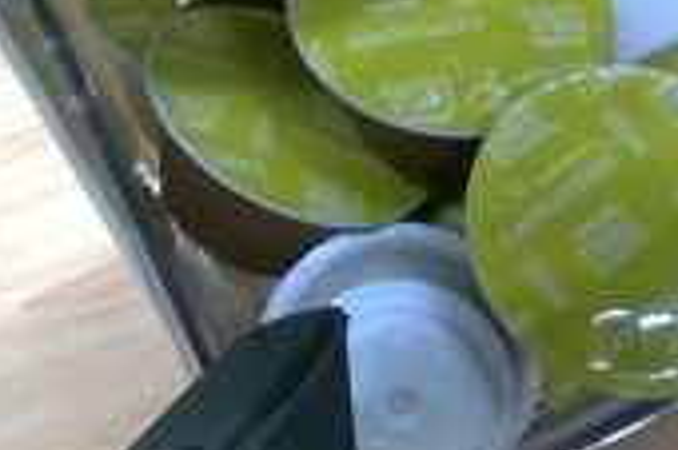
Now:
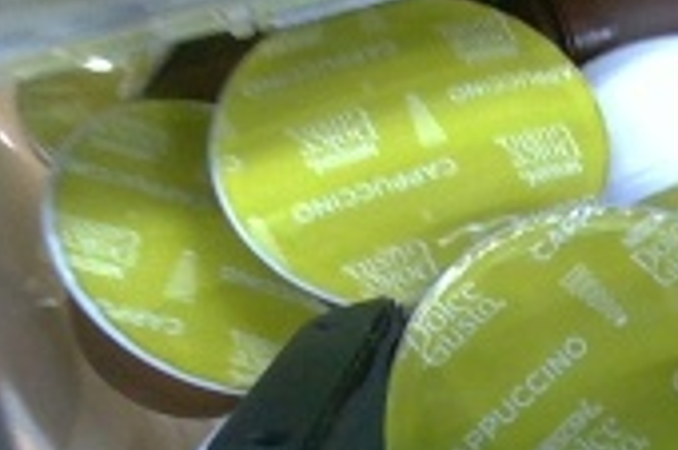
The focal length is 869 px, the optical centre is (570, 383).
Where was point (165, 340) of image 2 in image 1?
[253, 179]
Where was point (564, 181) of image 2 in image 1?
[570, 49]
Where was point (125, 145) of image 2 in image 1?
[202, 37]
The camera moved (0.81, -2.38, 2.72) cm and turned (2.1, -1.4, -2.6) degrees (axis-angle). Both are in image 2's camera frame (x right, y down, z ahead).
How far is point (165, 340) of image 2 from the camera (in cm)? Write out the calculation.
In image 1: (253, 179)
Lens distortion: small
Without the rotation = (253, 179) rotated by (-2.1, 1.4, 2.6) degrees = (288, 200)
Disparity in y = 200 - 340 = -140 px
Pixels from centre = 200 - 383 = -183 px
Depth = (focal length * move down - pixels from centre * move ahead) / disparity = (869 * (-2.38) - (-183) * 2.72) / (-140) = (-2068.22 - (-497.76)) / (-140) = -1570.46 / (-140) = 11.2 cm
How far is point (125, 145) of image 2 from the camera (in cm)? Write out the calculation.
In image 1: (202, 37)
Lens distortion: small
Without the rotation = (202, 37) rotated by (-2.1, 1.4, 2.6) degrees = (247, 61)
Disparity in x = 247 - 125 = 122 px
Pixels from centre = 247 - 570 = -323 px
Depth = (focal length * move right - pixels from centre * move ahead) / disparity = (869 * 0.81 - (-323) * 2.72) / 122 = (703.89 - (-878.56)) / 122 = 1582.45 / 122 = 13.0 cm
